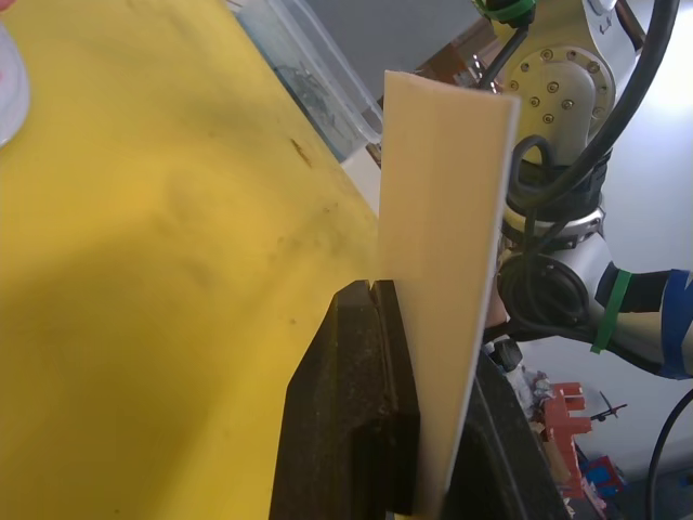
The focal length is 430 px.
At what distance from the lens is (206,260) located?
0.621ft

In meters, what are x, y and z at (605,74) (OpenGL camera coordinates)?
(0.125, 0.090, -0.203)

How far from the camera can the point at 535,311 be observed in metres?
0.30

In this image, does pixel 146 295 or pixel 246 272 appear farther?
pixel 246 272

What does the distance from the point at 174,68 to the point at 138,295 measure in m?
0.18

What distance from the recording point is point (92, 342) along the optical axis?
126 millimetres

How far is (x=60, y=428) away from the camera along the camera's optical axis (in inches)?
4.16

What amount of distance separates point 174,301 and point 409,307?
12.1 centimetres

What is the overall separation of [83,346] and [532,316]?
27.4 centimetres

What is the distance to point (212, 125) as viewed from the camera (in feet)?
0.86

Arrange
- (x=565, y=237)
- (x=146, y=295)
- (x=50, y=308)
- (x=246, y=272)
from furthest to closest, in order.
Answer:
(x=565, y=237), (x=246, y=272), (x=146, y=295), (x=50, y=308)

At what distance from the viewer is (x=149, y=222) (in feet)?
0.57

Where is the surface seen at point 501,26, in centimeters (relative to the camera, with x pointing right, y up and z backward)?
(7.7, 11.7, -21.1)

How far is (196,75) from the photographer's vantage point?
11.07 inches

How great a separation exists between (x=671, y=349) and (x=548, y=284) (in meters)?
0.09

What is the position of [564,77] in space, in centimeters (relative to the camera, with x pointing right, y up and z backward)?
(10.9, 9.2, -21.2)

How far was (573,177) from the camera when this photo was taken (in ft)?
0.60

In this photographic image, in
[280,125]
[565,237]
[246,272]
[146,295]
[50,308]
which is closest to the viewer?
[50,308]

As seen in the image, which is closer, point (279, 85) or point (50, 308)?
point (50, 308)

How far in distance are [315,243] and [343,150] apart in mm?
212

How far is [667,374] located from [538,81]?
215 millimetres

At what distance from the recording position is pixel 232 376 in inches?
6.46

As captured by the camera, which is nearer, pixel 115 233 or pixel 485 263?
pixel 485 263
